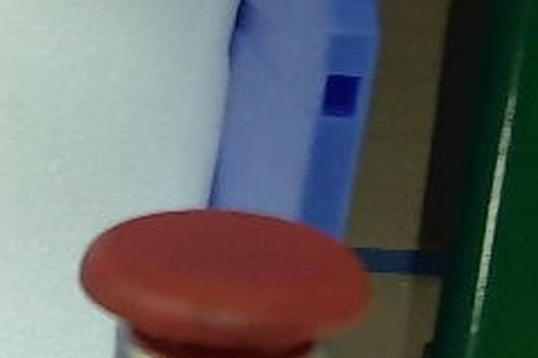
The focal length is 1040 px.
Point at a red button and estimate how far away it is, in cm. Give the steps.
Position in the image: (226, 291)
Edges: (86, 290), (368, 290)
Size in pixels = 368 - 86 = 282 px
Actual size ≈ 4.0 cm
Distance = focal length * actual size / size in pixels = 1040 * 4.0 / 282 = 14.8 cm
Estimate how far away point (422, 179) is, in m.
0.403
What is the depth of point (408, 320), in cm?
41.8
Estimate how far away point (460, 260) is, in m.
0.348
